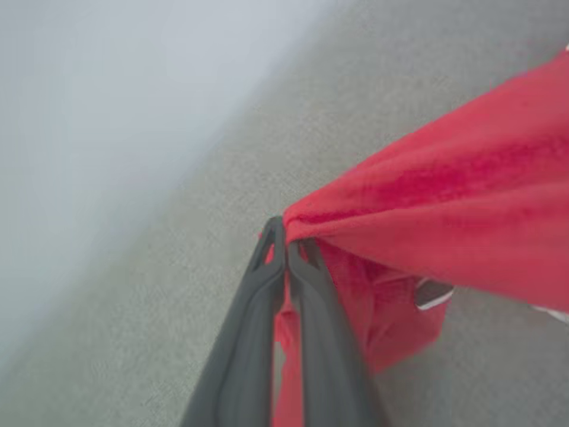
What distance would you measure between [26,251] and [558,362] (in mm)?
548

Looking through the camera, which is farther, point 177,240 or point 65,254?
point 65,254

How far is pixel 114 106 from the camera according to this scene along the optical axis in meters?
0.351

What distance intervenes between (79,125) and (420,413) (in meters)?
0.425

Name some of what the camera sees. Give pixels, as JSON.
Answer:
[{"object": "red cloth", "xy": [513, 196]}]

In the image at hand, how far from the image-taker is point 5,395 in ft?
0.918

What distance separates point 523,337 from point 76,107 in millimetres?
454

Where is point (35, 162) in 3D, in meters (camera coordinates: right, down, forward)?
(-0.286, -0.058, 0.334)

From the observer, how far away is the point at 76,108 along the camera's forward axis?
0.327 meters

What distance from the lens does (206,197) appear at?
0.293 m

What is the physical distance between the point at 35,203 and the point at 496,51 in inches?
20.85

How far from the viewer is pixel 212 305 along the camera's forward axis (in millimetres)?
236

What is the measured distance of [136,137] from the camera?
391mm

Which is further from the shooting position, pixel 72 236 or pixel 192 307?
pixel 72 236

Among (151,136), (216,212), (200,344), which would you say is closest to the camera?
(200,344)

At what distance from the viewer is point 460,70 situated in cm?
24.9

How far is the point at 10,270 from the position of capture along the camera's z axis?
38.7 cm

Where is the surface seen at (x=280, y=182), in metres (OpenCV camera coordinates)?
(-0.004, -0.028, 0.263)
